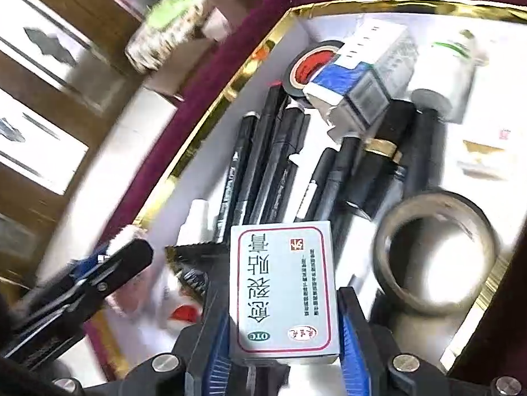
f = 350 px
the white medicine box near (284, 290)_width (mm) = 33
